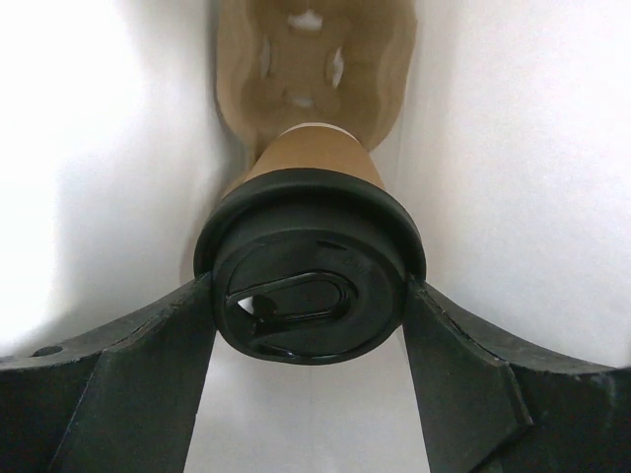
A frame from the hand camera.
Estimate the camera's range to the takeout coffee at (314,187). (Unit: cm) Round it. 13
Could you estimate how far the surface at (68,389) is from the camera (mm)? 63
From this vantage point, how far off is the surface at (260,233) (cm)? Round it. 12
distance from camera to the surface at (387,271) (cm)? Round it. 13
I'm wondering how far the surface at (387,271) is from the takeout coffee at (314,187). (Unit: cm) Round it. 4
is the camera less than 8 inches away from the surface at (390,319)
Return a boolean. true
